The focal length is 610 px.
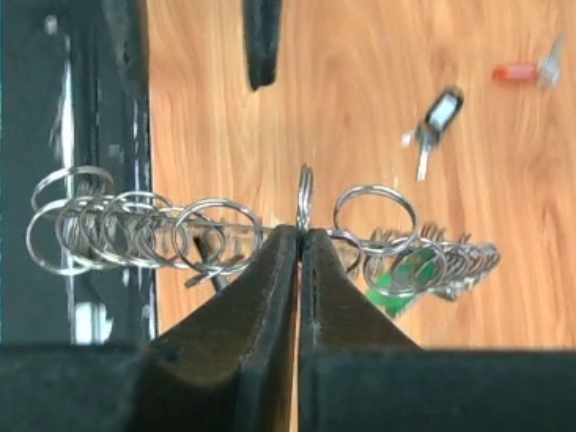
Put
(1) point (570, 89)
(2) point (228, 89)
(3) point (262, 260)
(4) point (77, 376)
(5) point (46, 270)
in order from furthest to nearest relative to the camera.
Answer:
(1) point (570, 89)
(2) point (228, 89)
(5) point (46, 270)
(3) point (262, 260)
(4) point (77, 376)

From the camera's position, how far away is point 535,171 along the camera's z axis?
56.5cm

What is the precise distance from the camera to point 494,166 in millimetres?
560

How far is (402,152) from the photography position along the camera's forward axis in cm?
55.0

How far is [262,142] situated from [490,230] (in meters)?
0.223

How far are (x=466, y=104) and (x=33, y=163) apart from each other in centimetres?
38.3

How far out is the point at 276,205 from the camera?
53.2cm

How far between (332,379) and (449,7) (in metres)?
0.594

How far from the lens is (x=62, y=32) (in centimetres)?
51.6

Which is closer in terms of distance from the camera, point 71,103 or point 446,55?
point 71,103

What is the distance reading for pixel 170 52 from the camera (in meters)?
0.531

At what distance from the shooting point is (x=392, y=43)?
558mm

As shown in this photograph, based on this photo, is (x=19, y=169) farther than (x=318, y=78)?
No

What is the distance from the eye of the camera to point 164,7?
533 millimetres

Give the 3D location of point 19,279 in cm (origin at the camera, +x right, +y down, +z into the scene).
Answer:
(-21.0, 4.9, 50.0)

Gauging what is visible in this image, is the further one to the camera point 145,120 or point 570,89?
point 570,89

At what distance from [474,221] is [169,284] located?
0.275 m

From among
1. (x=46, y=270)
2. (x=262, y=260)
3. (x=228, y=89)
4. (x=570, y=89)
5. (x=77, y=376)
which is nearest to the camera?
(x=77, y=376)

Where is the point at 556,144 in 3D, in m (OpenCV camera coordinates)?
(0.259, -0.069, 0.570)

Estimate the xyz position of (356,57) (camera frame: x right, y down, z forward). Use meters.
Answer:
(0.063, -0.146, 0.552)

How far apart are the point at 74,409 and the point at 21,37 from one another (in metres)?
0.548

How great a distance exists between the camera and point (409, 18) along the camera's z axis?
0.562m

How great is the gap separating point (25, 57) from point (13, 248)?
157 mm
